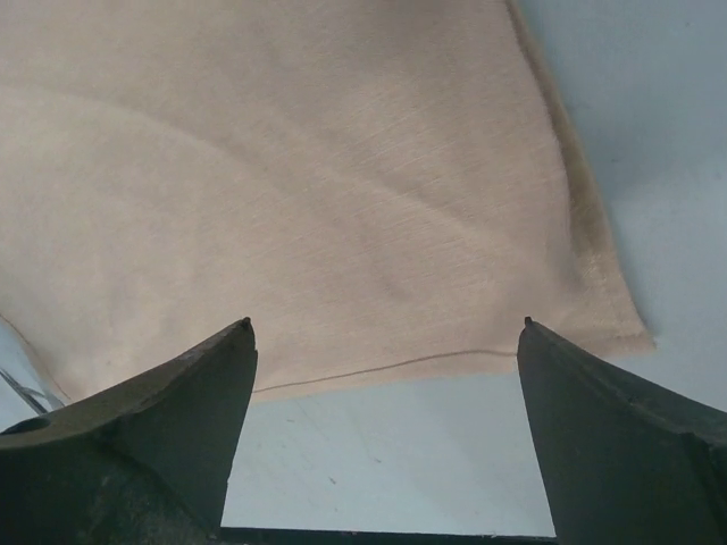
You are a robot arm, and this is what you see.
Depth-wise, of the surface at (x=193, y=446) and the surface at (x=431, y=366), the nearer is the surface at (x=193, y=446).
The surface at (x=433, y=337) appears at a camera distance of 0.22m.
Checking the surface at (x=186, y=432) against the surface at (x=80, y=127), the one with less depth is the surface at (x=186, y=432).
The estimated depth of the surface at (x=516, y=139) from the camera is 0.16m.
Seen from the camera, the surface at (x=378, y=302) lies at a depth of 0.23m.
